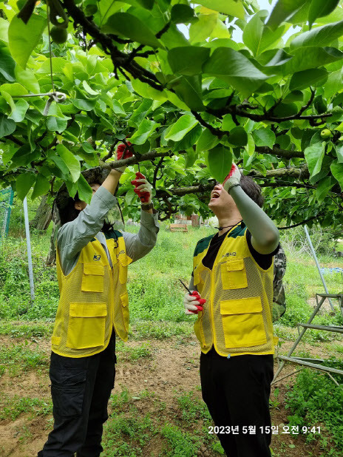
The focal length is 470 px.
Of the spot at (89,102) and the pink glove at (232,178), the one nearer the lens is the spot at (89,102).
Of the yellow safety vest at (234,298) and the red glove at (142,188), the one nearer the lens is the yellow safety vest.
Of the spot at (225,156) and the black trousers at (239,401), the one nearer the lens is the spot at (225,156).
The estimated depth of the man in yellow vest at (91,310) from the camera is 2.32 m.
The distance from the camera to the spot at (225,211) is 2.43 m.
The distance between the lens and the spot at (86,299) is 2.34 m.
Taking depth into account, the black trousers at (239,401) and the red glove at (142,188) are 1.18 m apart.
